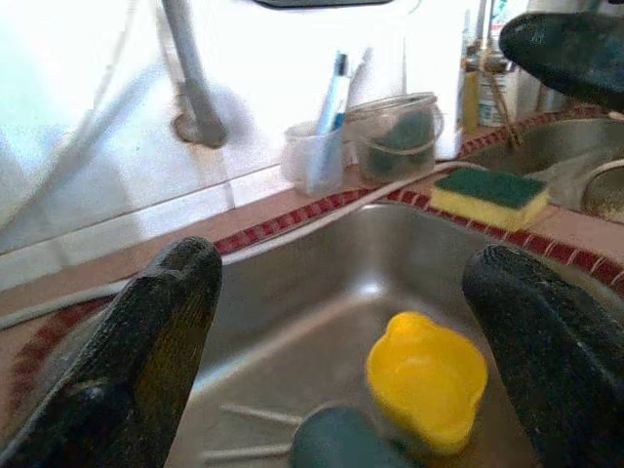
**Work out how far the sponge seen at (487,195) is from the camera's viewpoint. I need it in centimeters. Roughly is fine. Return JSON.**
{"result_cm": 38}

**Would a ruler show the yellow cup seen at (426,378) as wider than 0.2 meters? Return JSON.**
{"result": false}

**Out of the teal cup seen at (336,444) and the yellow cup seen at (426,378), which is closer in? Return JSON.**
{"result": "teal cup"}

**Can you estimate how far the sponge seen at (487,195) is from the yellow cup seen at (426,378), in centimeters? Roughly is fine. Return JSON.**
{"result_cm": 18}

